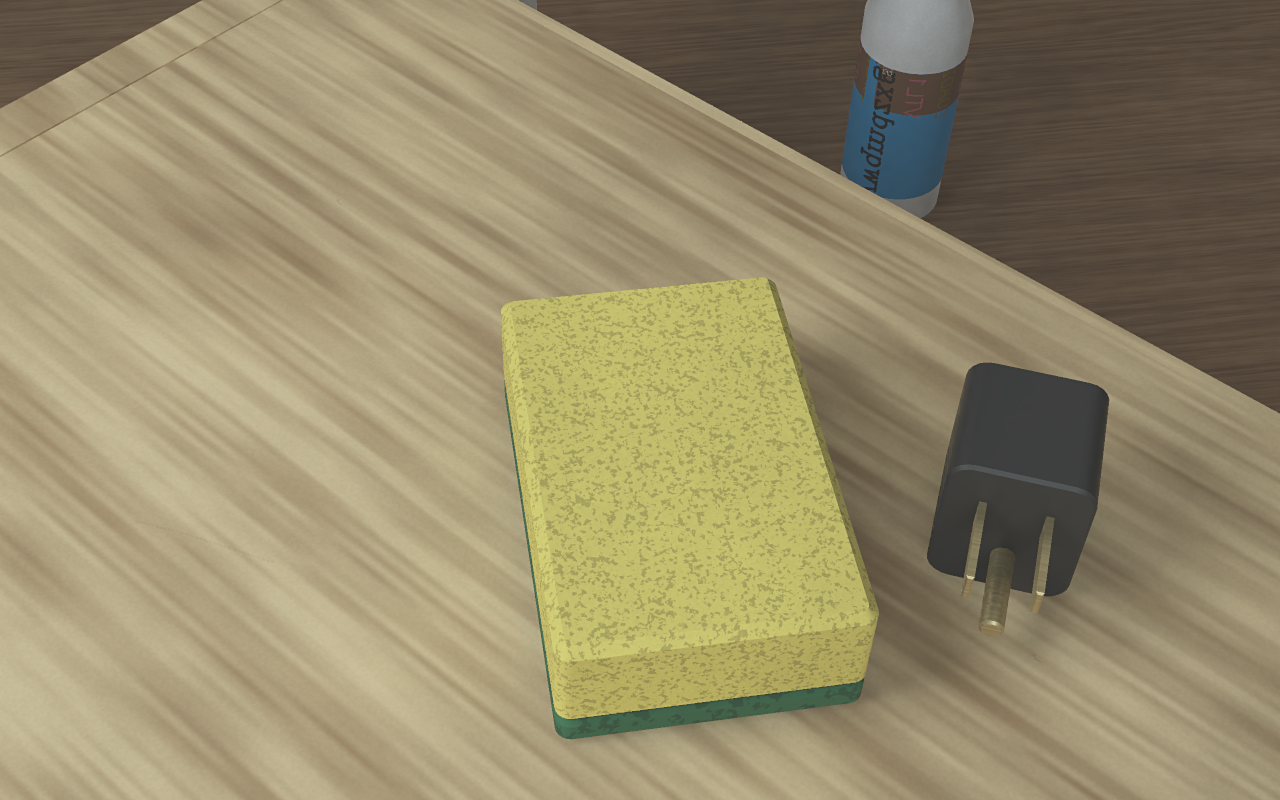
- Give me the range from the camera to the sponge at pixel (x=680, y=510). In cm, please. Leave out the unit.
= 30.9
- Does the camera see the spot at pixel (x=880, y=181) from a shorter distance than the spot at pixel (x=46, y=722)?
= no
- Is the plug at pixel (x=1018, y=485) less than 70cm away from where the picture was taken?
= yes
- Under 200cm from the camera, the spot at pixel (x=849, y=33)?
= yes
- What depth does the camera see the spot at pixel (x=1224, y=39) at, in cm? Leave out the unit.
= 89.4
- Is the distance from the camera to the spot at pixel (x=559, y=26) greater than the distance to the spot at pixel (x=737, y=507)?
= yes
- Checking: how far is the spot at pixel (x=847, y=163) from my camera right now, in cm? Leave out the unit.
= 78.1
